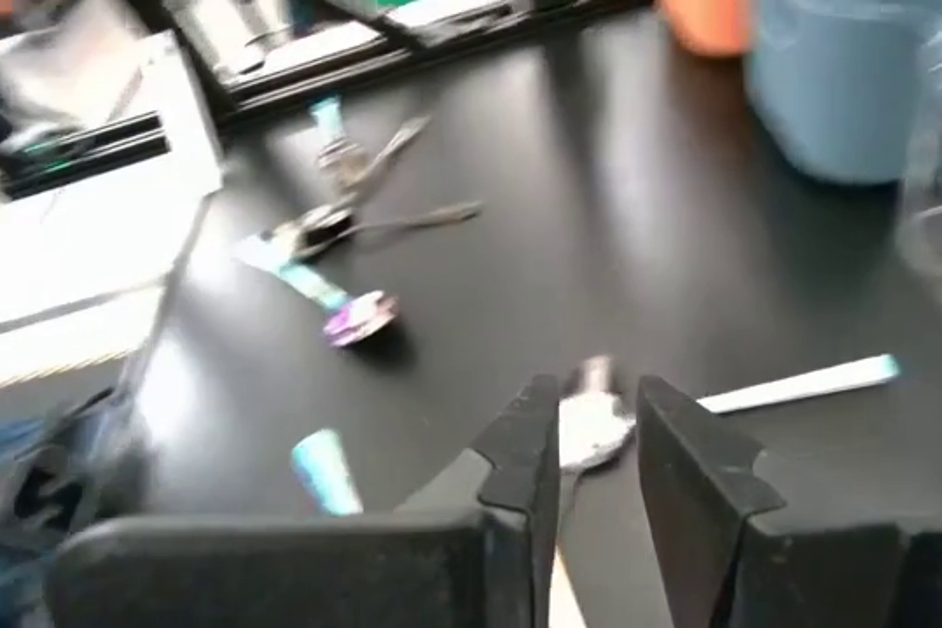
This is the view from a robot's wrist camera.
1. How much further along its pointing direction must the tool tip go to reach the level of the silver spoon seen at (589, 425)? Answer in millimetres.
149
2. Using the camera on my hand, how far up or down is the silver spoon seen at (589, 425) from where I point? Answer in millimetres. Positive means up.
-94
